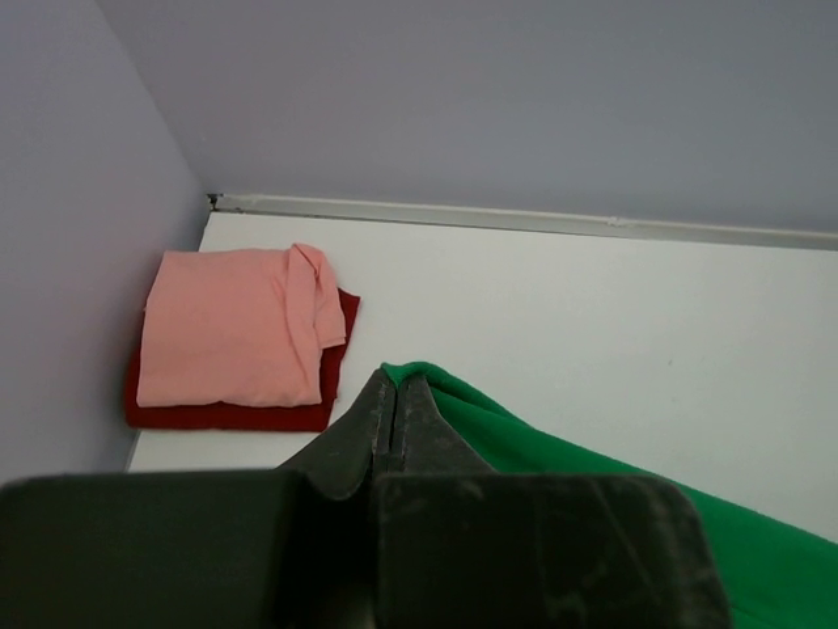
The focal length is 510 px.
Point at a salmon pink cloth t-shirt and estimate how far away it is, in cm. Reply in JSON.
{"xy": [242, 321], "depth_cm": 61.3}
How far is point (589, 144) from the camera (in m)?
0.64
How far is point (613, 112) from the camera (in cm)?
59.3
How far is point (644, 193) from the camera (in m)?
0.71
